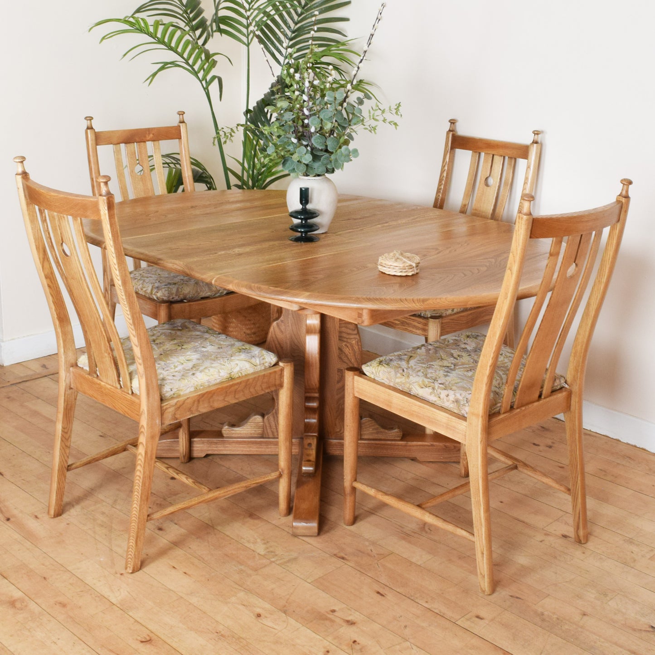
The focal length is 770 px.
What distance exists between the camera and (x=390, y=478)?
8.02 feet

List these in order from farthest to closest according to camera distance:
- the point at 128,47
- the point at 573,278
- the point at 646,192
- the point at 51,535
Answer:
the point at 128,47, the point at 646,192, the point at 51,535, the point at 573,278

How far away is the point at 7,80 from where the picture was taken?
301 centimetres

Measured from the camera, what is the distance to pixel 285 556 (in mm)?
2031

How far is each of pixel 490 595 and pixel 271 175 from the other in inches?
81.7

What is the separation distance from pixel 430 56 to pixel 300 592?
7.01 ft

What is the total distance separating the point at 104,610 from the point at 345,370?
83 centimetres

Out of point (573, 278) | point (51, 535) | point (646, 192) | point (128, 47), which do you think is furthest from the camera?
point (128, 47)

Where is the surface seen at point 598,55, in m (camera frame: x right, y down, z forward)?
(0.90, -0.90, 2.57)

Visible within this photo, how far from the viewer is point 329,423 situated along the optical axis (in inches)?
99.0

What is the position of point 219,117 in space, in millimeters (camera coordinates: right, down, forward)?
(-532, -1037, 3818)

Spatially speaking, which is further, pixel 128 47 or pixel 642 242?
pixel 128 47

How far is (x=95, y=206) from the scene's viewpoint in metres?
1.67

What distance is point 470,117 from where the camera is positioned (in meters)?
2.99

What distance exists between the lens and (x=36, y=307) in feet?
10.9

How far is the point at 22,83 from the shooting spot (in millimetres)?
3057

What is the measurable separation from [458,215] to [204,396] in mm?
1162

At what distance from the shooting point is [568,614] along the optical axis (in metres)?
1.84

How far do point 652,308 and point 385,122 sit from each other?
130 cm

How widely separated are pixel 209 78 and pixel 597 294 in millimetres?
2432

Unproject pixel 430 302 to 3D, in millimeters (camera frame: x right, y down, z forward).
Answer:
(230, -57, 1732)

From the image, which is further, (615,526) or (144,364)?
(615,526)

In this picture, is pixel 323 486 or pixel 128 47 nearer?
pixel 323 486
